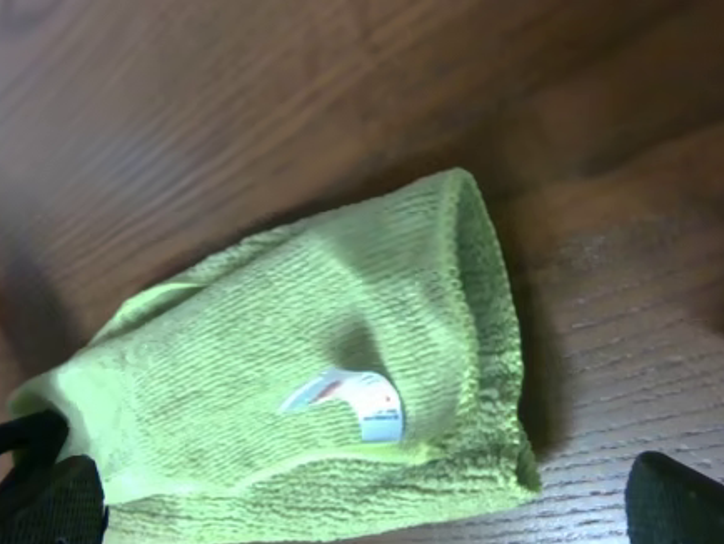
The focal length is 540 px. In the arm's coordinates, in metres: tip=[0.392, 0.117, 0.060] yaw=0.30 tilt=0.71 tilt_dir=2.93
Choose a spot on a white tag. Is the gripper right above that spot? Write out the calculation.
White tag: pixel (354, 397)
Where the gripper would land: (478, 421)
Error right in the picture ≈ -0.034 m
Error up in the picture ≈ 0.001 m
Picture right, in the arm's axes = (cos(yaw), sin(yaw)) = (cos(0.30), sin(0.30)) = (0.955, 0.296)
Picture up, in the arm's axes = (-sin(yaw), cos(yaw)) = (-0.296, 0.955)
Move = error right * picture right + error up * picture up = -0.034 * (0.955, 0.296) + 0.001 * (-0.296, 0.955) = (-0.033, -0.009) m
Target = tip + move = (0.392, 0.117) + (-0.033, -0.009) = (0.359, 0.108) m
Length of the move = sqrt((-0.033)^2 + (-0.009)^2) = 0.034 m
Lined up (within 0.02 m)? 0.034 >= 0.02, so no
